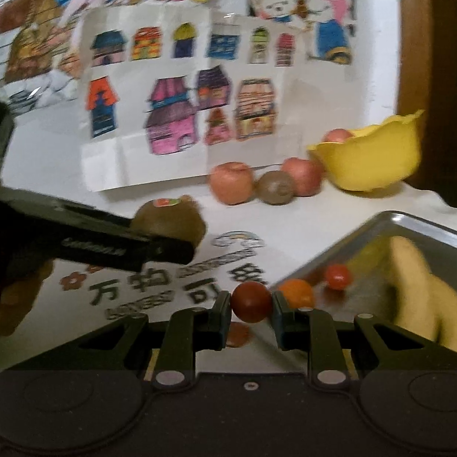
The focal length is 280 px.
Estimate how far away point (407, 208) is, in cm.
41.8
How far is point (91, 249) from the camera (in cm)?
12.2
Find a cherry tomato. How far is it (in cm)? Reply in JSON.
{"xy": [337, 274], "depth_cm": 24.2}
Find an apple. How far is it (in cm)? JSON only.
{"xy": [306, 173], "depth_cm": 41.5}
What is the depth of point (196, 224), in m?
0.216
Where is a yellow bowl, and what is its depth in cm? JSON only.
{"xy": [382, 155], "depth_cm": 36.4}
